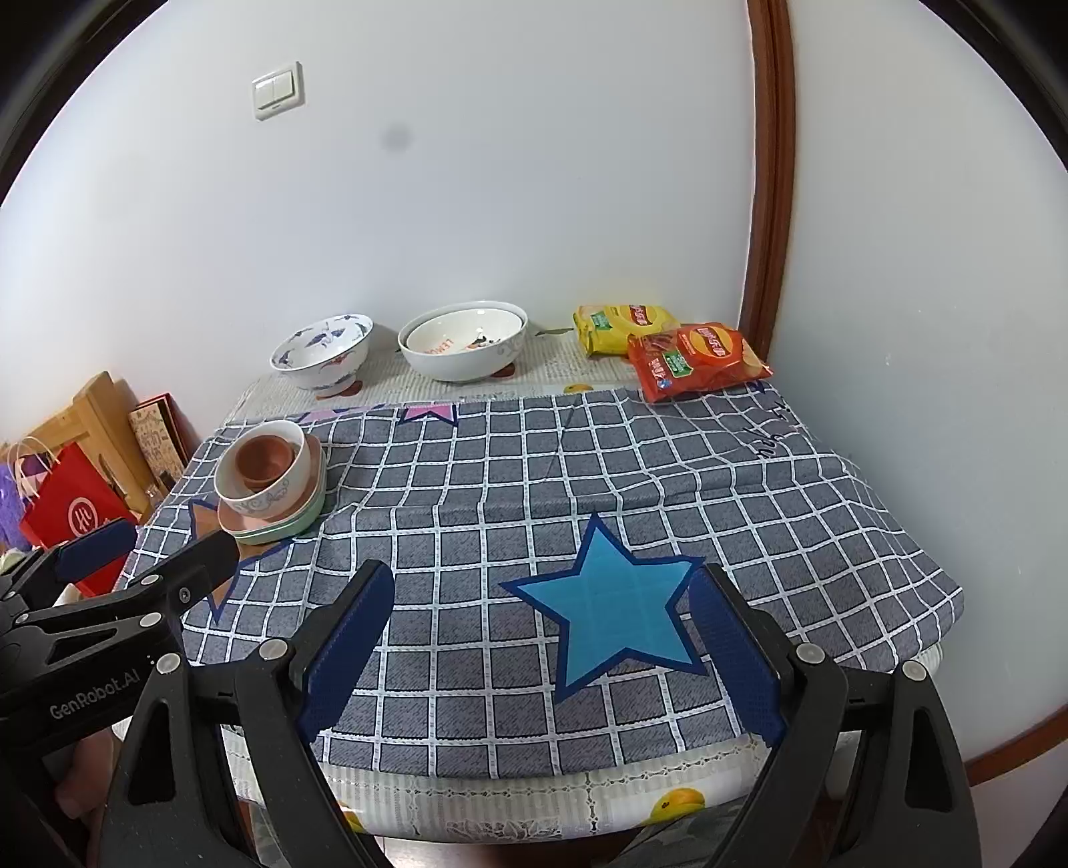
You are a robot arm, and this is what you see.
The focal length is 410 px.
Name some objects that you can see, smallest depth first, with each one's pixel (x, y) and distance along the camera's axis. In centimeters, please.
- checkered tablecloth: [458, 684], 26.7 cm
- white bowl: [273, 501], 34.8 cm
- brown bowl: [261, 461], 39.4 cm
- red chip bag: [702, 357], 50.7 cm
- yellow chip bag: [604, 330], 58.6 cm
- white bowl: [323, 358], 63.2 cm
- white bowl: [464, 342], 64.9 cm

